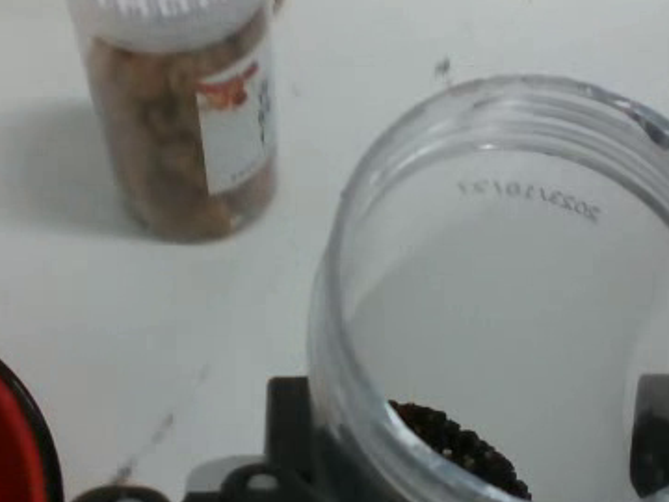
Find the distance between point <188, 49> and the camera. Around 34 cm.
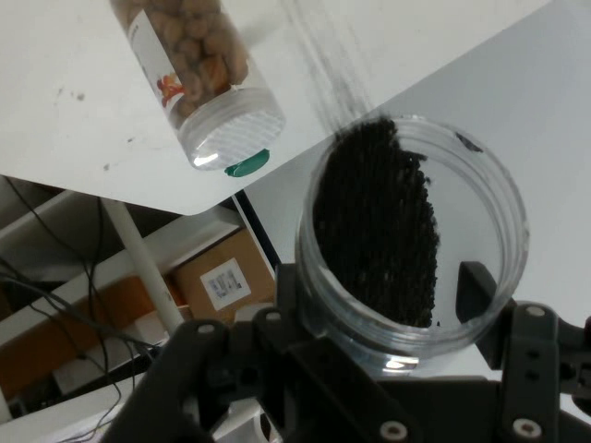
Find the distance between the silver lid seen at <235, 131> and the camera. Around 32 cm.
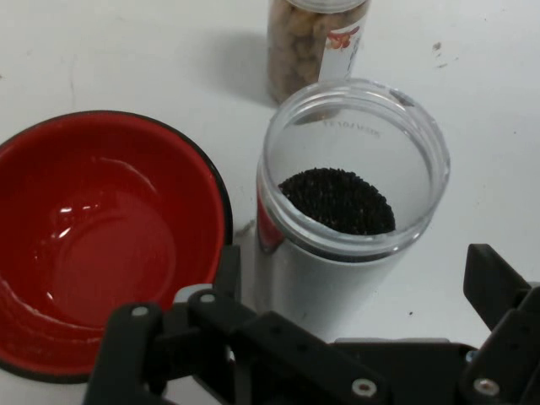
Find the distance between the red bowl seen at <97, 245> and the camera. Around 33 cm.
